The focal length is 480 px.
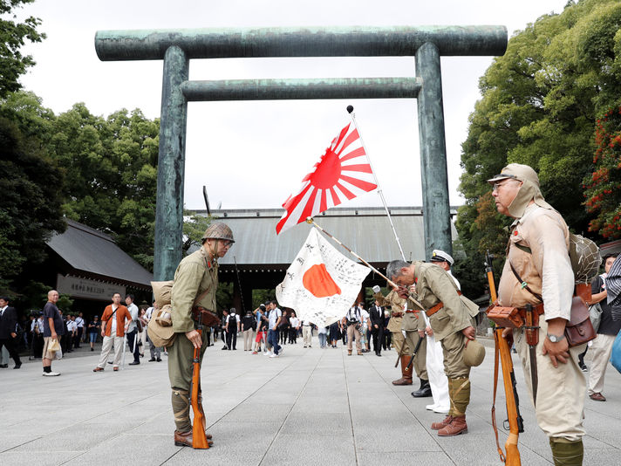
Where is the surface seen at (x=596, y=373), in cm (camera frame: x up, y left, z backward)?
(-173, -351, -597)

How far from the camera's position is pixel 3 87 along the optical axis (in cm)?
1596

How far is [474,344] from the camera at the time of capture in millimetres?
4660

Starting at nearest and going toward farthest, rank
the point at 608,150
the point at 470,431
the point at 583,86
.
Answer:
the point at 470,431 < the point at 608,150 < the point at 583,86

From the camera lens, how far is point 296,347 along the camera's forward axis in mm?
21199

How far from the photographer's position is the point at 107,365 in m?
12.5

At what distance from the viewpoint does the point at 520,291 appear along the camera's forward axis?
271 centimetres

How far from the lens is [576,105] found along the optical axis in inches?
747

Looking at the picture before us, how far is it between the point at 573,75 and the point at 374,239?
1610 cm

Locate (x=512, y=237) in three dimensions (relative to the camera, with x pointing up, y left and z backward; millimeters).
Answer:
(-28, -1153, -2772)

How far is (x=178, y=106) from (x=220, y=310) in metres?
31.3

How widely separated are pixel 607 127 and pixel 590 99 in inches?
195

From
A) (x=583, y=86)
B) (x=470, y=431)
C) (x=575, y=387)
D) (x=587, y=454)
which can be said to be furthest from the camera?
(x=583, y=86)

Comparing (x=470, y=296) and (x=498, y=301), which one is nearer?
(x=498, y=301)

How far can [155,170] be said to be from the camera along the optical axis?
28559 mm

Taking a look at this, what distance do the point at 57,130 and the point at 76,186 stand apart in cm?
338

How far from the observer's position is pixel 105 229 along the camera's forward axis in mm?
29674

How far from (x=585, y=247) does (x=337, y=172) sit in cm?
494

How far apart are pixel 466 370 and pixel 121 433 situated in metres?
3.19

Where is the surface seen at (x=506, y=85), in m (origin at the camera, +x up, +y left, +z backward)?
(6.56, -8.69, -21.53)

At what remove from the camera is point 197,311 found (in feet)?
13.5

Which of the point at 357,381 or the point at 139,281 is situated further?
the point at 139,281

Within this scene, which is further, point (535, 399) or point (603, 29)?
point (603, 29)
